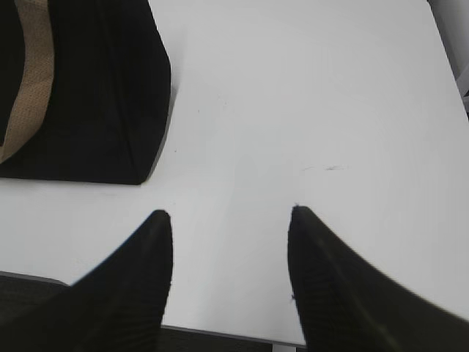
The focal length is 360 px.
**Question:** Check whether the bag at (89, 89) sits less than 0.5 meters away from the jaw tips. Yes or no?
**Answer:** yes

